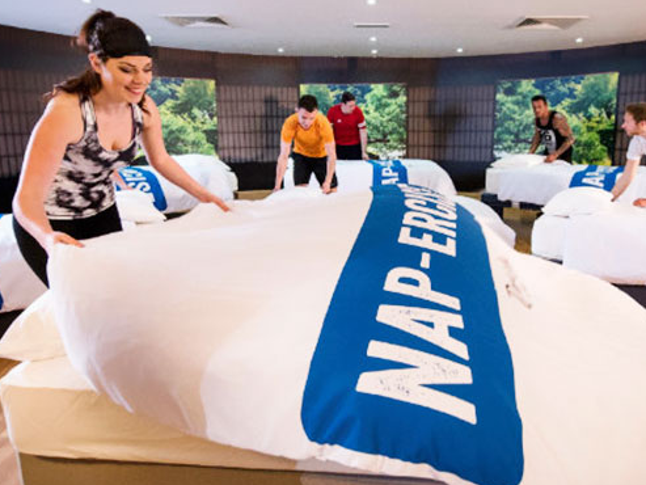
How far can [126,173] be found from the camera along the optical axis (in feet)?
16.2

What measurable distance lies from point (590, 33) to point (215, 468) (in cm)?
614

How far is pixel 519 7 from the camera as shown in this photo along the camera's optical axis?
4.49 metres

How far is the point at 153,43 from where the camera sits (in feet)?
22.0

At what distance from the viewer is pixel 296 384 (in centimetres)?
89

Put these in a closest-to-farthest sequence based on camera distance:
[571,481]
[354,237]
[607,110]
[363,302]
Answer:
[571,481] → [363,302] → [354,237] → [607,110]

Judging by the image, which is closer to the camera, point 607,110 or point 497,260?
point 497,260

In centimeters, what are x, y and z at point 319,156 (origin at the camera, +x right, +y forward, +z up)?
(-3, 426, 70)

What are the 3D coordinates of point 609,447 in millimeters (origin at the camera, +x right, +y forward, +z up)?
(466, 812, -333)

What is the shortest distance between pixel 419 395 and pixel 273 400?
25 cm

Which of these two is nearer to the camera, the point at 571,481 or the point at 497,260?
the point at 571,481

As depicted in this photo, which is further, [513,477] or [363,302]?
[363,302]

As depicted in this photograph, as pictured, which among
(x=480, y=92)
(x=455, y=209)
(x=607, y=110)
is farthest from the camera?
(x=607, y=110)

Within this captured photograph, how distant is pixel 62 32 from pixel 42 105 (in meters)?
0.84

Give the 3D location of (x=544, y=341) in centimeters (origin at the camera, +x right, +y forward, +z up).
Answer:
(49, 111, -22)

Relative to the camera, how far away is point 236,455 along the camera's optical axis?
3.33 feet

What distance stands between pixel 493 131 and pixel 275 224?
23.2 feet

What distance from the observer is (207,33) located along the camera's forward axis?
6.02 metres

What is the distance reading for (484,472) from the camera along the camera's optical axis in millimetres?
788

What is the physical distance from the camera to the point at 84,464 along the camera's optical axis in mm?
1121

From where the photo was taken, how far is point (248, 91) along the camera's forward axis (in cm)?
781

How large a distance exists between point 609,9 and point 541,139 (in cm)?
153

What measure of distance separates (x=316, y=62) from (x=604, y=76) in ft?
22.3
